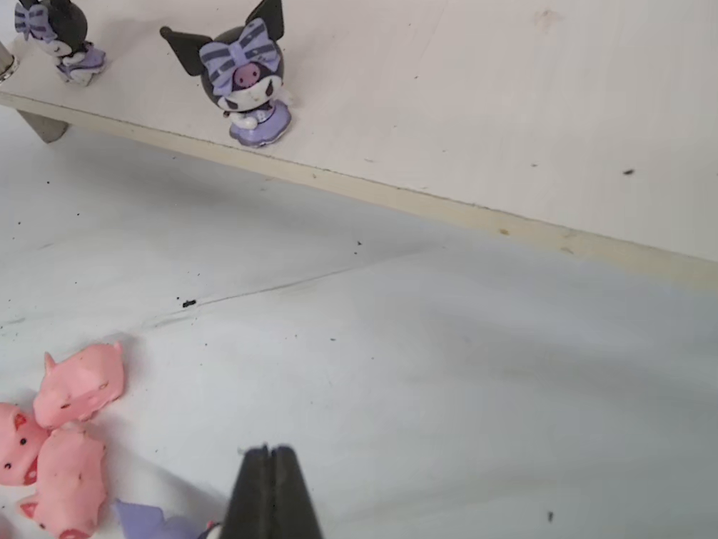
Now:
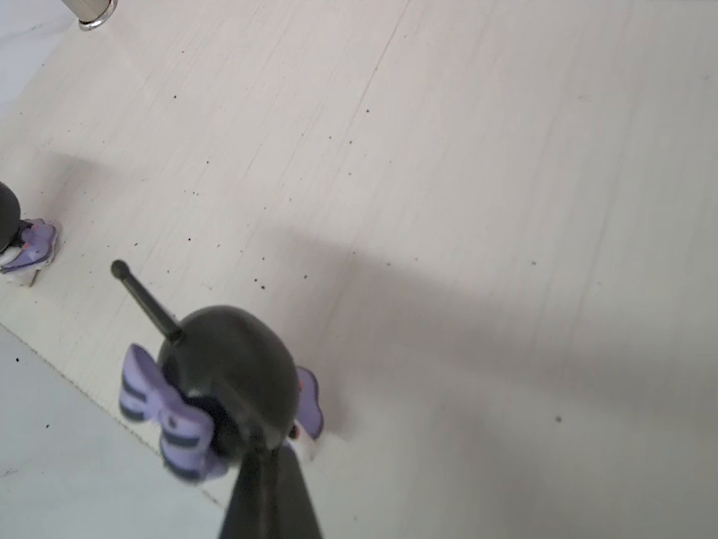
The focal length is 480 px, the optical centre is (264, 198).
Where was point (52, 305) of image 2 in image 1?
[105, 91]
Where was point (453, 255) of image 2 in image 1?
[368, 27]
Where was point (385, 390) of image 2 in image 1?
[330, 84]
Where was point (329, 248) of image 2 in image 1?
[298, 35]
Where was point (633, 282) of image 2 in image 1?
[455, 24]
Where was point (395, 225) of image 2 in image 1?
[337, 20]
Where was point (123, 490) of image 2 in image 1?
[142, 237]
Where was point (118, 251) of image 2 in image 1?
[154, 58]
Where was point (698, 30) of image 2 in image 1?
out of view
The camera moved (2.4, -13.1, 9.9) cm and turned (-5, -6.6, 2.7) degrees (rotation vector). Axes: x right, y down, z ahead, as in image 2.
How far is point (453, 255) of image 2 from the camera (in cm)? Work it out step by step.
Same point in image 1: (368, 27)
Lens distortion: small, but non-square pixels can throw off triangulation
Estimated depth ≈ 14.9 cm
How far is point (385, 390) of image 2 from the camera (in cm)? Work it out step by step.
Same point in image 1: (330, 84)
Lens distortion: small, but non-square pixels can throw off triangulation
Estimated depth ≈ 13.9 cm
